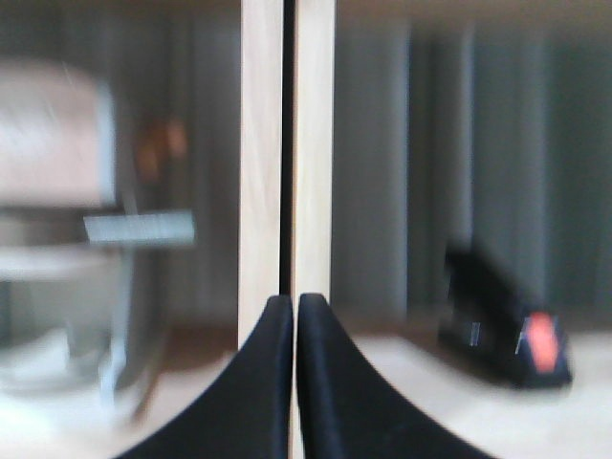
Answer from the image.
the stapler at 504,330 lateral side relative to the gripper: right
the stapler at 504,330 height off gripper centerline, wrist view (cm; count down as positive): 15.5
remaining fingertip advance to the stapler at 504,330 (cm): 20.7
